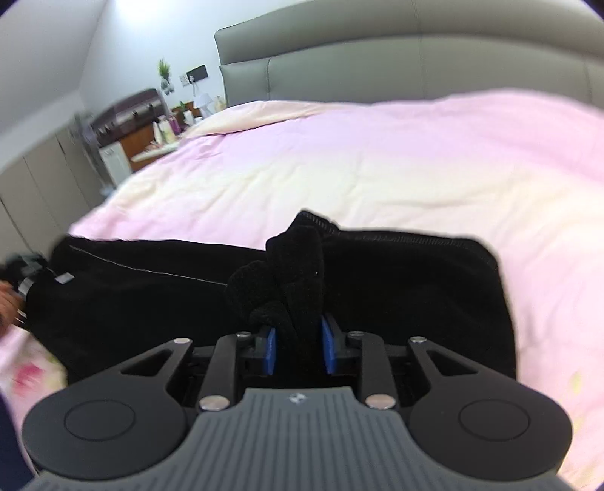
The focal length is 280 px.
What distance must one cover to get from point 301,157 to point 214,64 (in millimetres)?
1203

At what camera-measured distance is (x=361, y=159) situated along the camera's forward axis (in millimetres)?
488

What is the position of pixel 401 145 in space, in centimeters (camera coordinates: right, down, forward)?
(19.4, -20.9, 49.1)

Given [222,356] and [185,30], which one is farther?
[185,30]

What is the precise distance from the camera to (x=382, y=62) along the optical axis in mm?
764

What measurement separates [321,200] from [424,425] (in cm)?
39.4

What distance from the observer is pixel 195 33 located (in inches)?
45.06

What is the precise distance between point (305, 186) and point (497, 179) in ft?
1.052

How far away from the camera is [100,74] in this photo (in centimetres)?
158.5

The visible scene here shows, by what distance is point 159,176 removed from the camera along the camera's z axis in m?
0.698

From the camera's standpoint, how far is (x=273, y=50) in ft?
3.167

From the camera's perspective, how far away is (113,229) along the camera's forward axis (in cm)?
54.6

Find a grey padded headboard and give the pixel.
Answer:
(378, 56)

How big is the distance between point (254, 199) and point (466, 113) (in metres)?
0.507

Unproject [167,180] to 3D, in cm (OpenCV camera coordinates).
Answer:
(-35.9, -20.0, 68.8)

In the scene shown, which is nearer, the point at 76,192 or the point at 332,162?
the point at 332,162

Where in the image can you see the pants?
(396, 294)

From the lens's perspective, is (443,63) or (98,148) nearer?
(443,63)

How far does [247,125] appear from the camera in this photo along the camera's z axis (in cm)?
80.7
